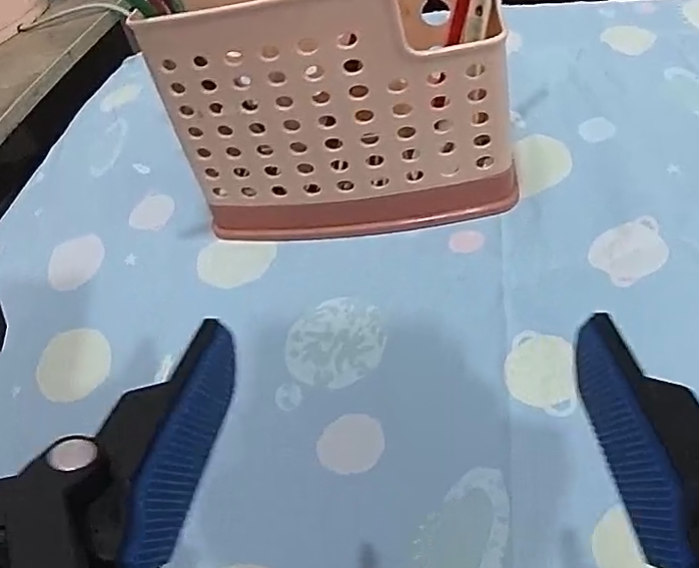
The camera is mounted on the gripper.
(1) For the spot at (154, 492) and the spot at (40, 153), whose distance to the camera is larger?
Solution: the spot at (40, 153)
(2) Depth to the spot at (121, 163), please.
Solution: roughly 45.9 cm
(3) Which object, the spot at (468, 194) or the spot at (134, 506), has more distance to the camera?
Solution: the spot at (468, 194)
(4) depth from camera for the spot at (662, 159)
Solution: roughly 32.9 cm
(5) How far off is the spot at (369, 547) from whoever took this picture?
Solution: roughly 23.7 cm
